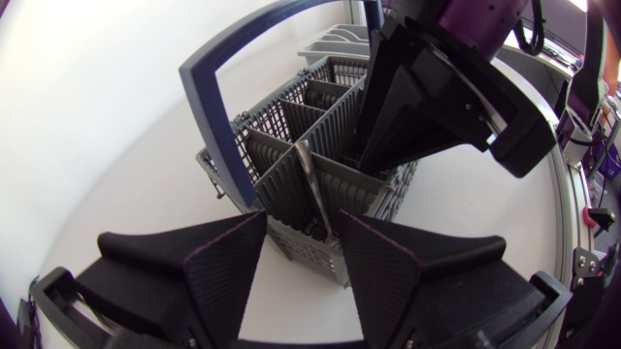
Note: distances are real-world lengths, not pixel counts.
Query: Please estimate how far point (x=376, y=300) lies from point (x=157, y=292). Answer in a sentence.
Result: Measured point to point, point (x=376, y=300) and point (x=157, y=292) are 2.7 inches apart.
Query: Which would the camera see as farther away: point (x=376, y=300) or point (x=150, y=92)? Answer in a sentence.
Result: Depth comparison of point (x=376, y=300) and point (x=150, y=92): the farther is point (x=150, y=92).
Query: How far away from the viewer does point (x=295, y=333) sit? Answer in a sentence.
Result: Seen from the camera, point (x=295, y=333) lies at a depth of 6.3 inches.
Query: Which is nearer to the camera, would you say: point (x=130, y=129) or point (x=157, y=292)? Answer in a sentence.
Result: Depth-wise, of point (x=130, y=129) and point (x=157, y=292), the nearer is point (x=157, y=292).
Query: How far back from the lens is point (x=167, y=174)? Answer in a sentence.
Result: The depth at point (x=167, y=174) is 14.0 inches.
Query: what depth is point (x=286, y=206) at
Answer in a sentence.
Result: Point (x=286, y=206) sits 7.1 inches from the camera.
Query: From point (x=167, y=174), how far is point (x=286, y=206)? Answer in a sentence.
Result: The straight-line distance between point (x=167, y=174) and point (x=286, y=206) is 11.6 inches.
